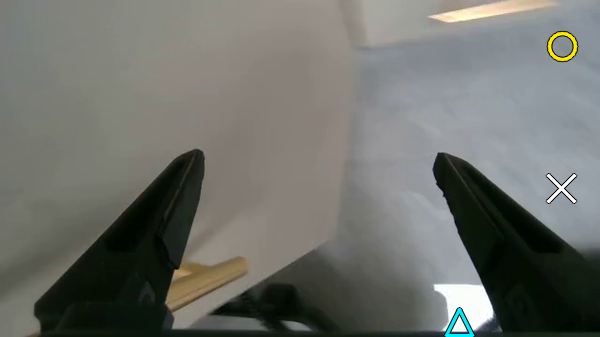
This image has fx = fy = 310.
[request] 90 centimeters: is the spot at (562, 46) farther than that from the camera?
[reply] No
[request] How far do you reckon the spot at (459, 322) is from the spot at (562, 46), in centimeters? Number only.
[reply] 59
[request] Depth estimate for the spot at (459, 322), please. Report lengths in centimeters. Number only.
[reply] 61
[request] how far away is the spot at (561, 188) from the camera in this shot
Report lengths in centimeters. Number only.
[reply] 60
